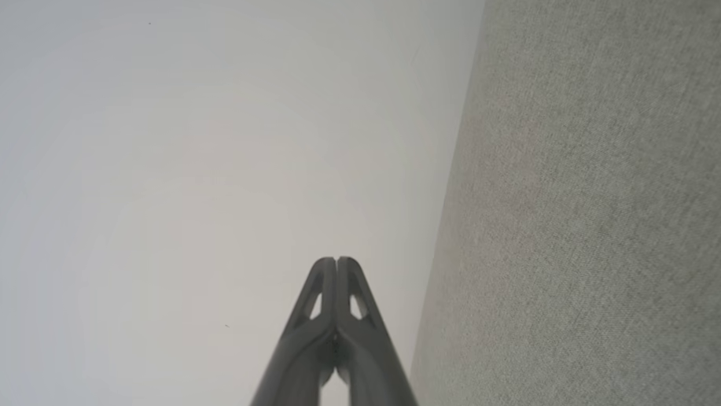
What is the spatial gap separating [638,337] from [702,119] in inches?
3.54

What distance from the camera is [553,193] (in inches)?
8.68

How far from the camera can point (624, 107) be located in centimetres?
17.1

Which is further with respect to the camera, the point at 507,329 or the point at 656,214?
the point at 507,329

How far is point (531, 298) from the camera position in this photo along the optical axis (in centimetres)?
24.2

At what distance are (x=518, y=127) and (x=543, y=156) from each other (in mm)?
38

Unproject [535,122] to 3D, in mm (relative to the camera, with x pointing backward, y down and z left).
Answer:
(-242, -49, -107)

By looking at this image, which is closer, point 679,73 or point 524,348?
point 679,73

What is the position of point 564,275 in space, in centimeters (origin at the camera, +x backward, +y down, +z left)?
(-21.1, 3.9, -10.8)

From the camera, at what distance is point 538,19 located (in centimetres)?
24.2

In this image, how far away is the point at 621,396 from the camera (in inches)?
6.87

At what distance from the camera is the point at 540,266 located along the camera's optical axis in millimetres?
234

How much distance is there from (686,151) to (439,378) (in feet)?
1.18

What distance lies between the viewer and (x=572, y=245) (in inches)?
8.07

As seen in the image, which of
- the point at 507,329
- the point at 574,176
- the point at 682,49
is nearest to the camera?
the point at 682,49

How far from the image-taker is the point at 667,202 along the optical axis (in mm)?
151

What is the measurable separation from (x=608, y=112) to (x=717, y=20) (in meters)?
0.05

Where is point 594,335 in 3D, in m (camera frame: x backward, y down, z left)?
(-0.190, 0.063, -0.111)

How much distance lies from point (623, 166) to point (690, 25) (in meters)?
0.06

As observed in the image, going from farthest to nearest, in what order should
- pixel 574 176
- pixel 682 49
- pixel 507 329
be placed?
pixel 507 329 → pixel 574 176 → pixel 682 49

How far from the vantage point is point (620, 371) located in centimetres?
17.5

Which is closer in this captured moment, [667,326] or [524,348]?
[667,326]

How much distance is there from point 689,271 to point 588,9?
131mm
